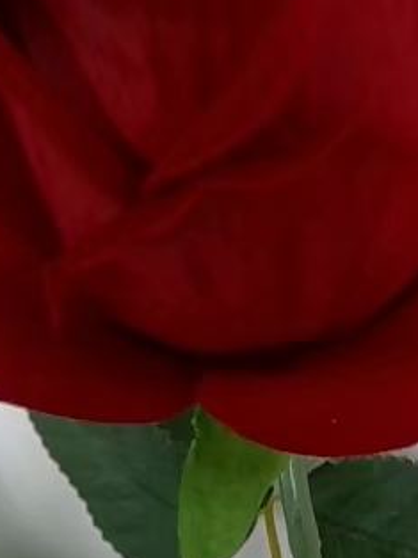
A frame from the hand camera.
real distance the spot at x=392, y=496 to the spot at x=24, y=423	9 centimetres.
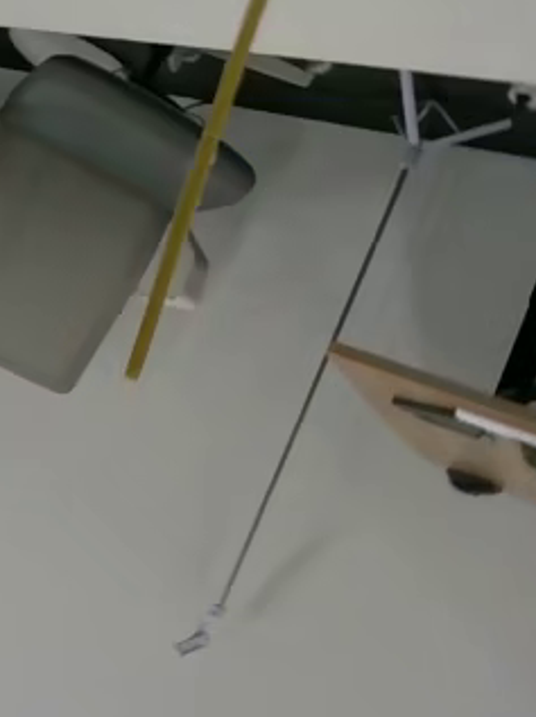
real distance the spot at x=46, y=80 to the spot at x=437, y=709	144 centimetres.
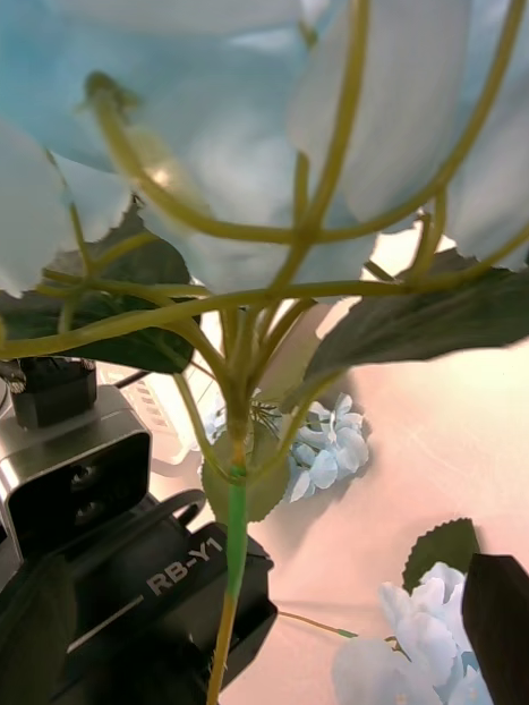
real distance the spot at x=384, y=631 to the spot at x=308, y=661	8 centimetres.
